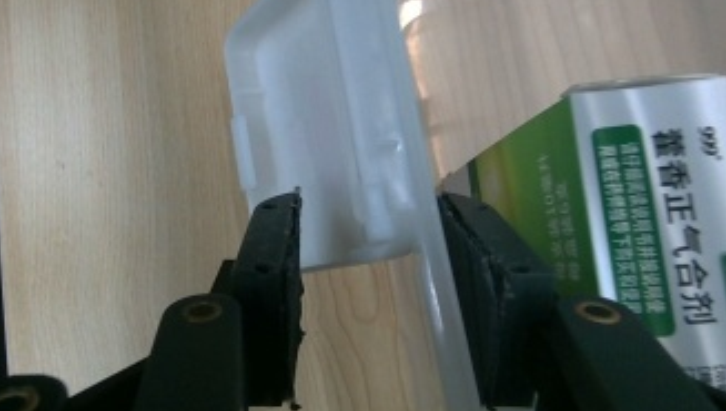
**Question:** From the camera's point of view, which is nearer: the spot at (47,72) or the spot at (680,136)? Return JSON.
**Answer:** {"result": "spot at (680,136)"}

**Question:** Which is nearer to us in this shot, the spot at (283,236) or the spot at (418,92)? Return JSON.
**Answer:** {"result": "spot at (283,236)"}

**Question:** Let me know the depth of the green-and-white carton at pixel (660,227). (in millimetres) Return JSON.
**Answer:** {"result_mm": 88}

**Question:** Does the spot at (123,296) or the spot at (349,43) sit farther from the camera? Return JSON.
**Answer:** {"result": "spot at (123,296)"}

**Question:** Length of the straight line joining the spot at (47,72) and the green-and-white carton at pixel (660,227), in millimetres? Return JSON.
**Answer:** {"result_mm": 208}

**Question:** For the log: distance between the spot at (107,96) and the spot at (123,296), in millimetres? Return JSON.
**Answer:** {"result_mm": 78}

**Question:** How far do you reckon the spot at (680,136) is from the spot at (418,92), in millimetres? Return JSON.
**Answer:** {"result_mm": 110}

